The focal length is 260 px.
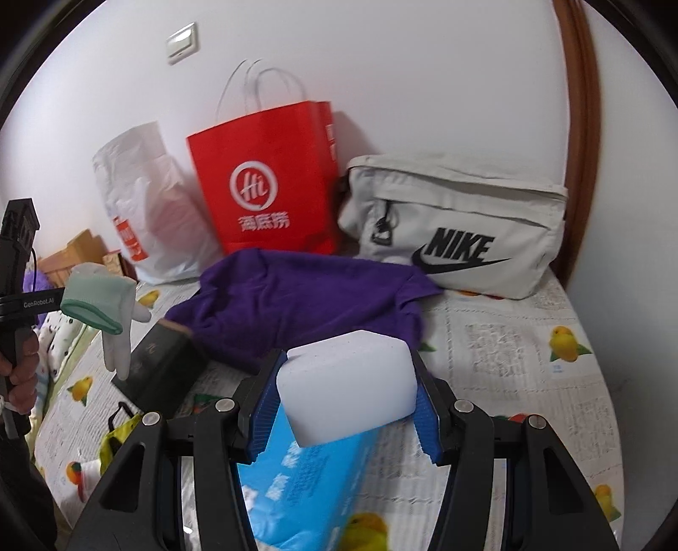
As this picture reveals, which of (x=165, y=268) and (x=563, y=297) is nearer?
(x=563, y=297)

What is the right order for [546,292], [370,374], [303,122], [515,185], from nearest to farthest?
[370,374]
[515,185]
[303,122]
[546,292]

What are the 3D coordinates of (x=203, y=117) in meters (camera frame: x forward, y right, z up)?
(0.403, -0.298, 0.361)

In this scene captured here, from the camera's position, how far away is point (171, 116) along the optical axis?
397 millimetres

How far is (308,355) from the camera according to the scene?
11.1 cm

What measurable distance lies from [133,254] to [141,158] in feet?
0.650

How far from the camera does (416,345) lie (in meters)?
0.268

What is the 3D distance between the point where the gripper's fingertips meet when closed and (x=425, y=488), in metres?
0.160

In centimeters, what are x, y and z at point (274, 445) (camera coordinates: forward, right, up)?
(16.7, -5.3, -11.9)

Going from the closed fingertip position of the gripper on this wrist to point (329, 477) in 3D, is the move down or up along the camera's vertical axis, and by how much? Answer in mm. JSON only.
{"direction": "down", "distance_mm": 93}

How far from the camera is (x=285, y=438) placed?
172mm

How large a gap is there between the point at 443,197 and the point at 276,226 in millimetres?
267

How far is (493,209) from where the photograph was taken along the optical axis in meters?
0.296

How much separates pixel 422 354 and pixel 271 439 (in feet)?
0.623

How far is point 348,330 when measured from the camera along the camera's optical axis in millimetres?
318

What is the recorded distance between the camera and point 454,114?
35.8 cm

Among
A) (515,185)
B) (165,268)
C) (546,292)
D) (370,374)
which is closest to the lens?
(370,374)

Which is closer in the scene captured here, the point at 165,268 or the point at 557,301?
the point at 557,301

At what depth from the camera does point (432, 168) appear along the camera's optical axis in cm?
30.4

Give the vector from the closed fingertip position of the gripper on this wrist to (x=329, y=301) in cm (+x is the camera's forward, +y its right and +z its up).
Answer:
(24.0, -2.3, 1.7)

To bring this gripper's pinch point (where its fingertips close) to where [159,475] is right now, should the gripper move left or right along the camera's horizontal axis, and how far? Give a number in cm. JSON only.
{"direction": "left", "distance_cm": 4.8}

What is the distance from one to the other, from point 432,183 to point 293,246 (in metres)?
0.247

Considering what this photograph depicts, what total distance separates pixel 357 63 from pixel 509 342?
496 mm

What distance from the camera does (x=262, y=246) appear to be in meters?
0.453

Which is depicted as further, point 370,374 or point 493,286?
point 493,286

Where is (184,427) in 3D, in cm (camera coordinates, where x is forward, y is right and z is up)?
(6.4, -5.2, -4.5)

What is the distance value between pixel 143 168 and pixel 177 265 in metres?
0.201
